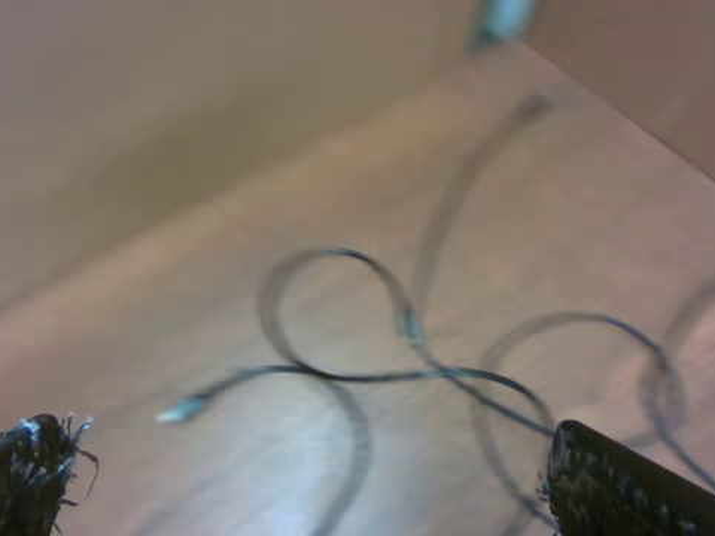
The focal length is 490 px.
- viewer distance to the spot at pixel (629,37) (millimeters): 502
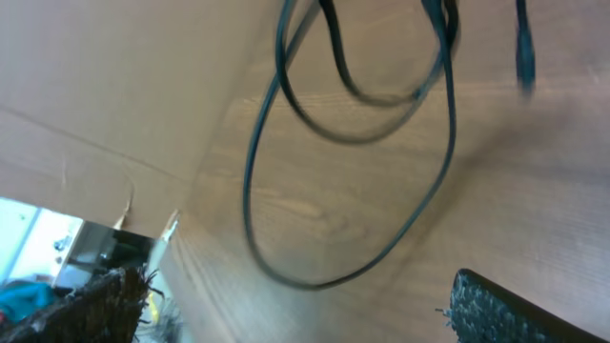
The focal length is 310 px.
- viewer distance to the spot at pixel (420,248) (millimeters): 263
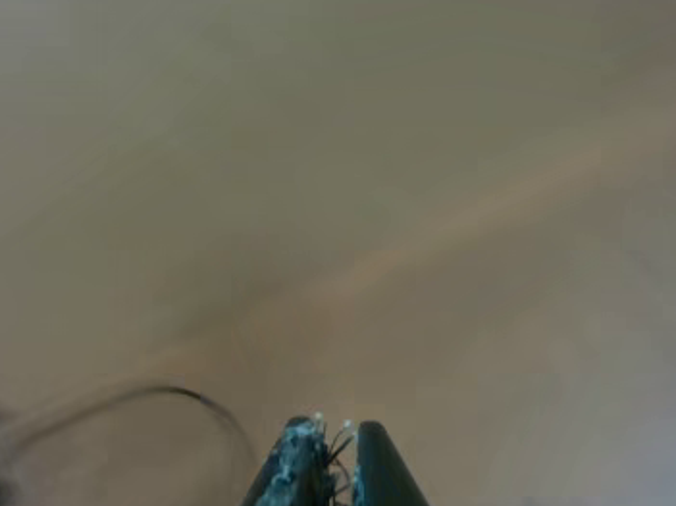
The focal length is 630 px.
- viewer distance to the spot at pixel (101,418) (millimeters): 906
